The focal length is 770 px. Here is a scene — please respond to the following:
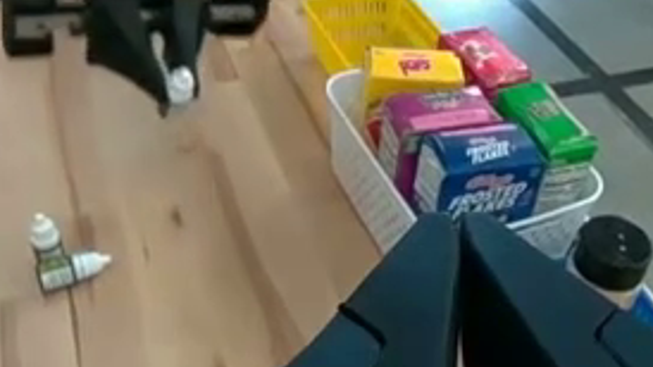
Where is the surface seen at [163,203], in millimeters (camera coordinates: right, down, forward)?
(-125, 14, 620)

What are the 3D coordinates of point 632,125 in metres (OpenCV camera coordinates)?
(0.854, -0.162, 2.089)

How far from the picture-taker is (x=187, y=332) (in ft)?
1.750

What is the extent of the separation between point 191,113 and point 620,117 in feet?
5.596

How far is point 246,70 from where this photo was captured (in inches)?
29.76

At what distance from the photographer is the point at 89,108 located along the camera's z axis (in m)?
0.699

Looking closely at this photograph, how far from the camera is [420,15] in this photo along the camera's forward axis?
74.8cm

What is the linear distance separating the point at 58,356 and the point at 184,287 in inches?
3.57

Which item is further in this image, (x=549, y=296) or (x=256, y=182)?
(x=256, y=182)

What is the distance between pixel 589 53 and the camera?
2.344 m

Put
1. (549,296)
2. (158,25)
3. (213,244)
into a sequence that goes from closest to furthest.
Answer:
(549,296), (158,25), (213,244)

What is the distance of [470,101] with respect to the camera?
1.719 ft

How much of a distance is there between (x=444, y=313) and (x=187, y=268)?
1.679 feet

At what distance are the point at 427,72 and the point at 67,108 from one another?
0.334m

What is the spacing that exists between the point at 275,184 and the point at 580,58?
1.908 m

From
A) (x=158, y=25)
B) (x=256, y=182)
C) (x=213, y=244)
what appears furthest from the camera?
(x=256, y=182)

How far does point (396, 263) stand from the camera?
0.286 feet

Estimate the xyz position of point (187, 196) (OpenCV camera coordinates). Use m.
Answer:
(-0.108, 0.009, 0.625)

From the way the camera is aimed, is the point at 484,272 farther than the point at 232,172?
No

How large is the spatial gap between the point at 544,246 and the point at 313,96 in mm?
293

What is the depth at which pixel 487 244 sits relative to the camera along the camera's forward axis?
3.63 inches

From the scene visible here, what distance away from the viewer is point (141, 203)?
619 mm

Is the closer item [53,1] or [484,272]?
[484,272]
